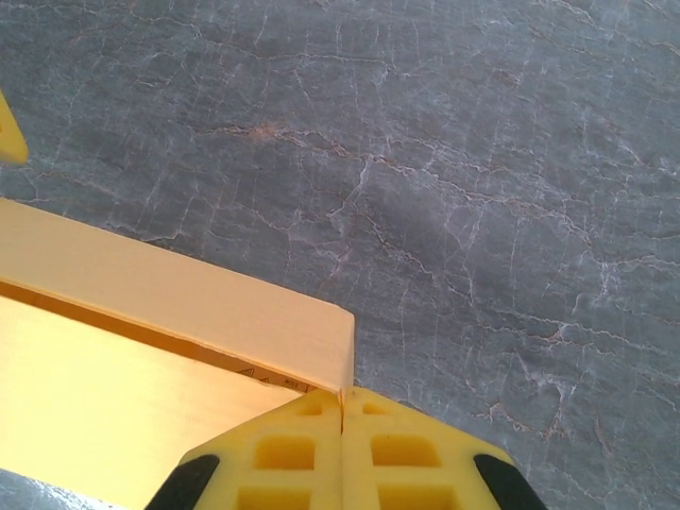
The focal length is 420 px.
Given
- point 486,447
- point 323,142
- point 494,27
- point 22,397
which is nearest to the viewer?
point 486,447

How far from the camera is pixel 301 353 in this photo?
99 millimetres

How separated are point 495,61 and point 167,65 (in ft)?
0.656

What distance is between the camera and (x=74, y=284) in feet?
0.329

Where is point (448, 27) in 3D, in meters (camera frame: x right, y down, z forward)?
(0.067, -0.143, 0.263)

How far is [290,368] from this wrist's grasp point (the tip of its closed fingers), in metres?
0.015

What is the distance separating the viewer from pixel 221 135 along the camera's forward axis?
0.234 meters

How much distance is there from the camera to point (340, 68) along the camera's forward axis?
0.250 meters

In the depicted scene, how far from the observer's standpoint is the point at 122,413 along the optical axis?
0.110 metres

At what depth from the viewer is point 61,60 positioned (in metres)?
0.237

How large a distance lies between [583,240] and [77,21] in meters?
0.323

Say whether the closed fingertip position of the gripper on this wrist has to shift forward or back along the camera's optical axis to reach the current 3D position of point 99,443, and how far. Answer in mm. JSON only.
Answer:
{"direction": "forward", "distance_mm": 23}

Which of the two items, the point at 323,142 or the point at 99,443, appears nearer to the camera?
the point at 99,443

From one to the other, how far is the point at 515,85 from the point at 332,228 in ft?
0.486

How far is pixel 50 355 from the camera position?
0.107 meters

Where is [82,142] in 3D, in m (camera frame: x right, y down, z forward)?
(-0.144, -0.060, 0.227)

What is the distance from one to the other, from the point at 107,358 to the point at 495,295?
186 mm

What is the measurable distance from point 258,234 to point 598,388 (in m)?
0.197

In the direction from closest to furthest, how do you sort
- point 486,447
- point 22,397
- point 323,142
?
point 486,447 → point 22,397 → point 323,142

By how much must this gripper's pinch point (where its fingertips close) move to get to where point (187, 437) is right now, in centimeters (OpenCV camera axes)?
(-4.2, 1.4, 1.5)

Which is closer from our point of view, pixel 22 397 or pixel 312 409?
pixel 312 409

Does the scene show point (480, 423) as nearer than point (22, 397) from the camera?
No

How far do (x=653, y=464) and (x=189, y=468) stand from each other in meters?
0.247

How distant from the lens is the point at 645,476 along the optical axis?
0.208 meters

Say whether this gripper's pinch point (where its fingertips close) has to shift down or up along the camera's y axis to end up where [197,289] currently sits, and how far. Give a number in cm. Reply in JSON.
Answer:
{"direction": "up", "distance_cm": 2.5}

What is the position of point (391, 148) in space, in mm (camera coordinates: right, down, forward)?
(27, -60, 240)

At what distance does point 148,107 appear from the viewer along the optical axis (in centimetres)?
23.5
